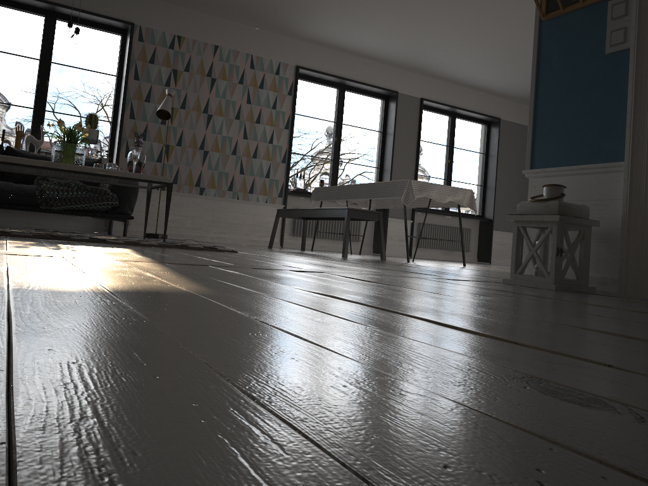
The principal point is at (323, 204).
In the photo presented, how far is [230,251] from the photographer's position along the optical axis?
12.3ft

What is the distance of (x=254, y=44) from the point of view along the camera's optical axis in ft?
25.5

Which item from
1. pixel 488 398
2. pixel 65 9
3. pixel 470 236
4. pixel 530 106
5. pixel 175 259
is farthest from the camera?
pixel 470 236

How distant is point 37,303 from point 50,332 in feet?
0.75

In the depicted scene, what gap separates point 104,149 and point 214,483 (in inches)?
1516

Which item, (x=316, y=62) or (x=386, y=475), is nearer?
(x=386, y=475)

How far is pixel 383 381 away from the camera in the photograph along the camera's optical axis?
0.49 meters

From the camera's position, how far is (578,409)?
1.50ft

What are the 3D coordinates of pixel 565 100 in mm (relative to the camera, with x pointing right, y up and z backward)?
(1225, 530, -2841)

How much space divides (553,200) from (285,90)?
589 centimetres

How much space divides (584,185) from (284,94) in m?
5.79

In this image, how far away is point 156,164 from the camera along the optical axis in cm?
708

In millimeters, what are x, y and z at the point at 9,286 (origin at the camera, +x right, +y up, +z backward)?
(-522, -136, -929)

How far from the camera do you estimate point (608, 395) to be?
52 centimetres

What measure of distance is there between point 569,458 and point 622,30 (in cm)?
274

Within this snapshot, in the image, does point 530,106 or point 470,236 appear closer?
point 530,106

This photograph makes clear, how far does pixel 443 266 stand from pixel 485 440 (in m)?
4.71

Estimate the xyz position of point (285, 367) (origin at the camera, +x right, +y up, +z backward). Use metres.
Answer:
(-0.04, -0.15, -0.52)

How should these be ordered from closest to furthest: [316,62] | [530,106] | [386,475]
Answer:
1. [386,475]
2. [530,106]
3. [316,62]

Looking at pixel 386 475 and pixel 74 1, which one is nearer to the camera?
pixel 386 475

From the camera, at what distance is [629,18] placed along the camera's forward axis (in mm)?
2572

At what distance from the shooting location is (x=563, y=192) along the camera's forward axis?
2.56 metres

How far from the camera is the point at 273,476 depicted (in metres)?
0.28
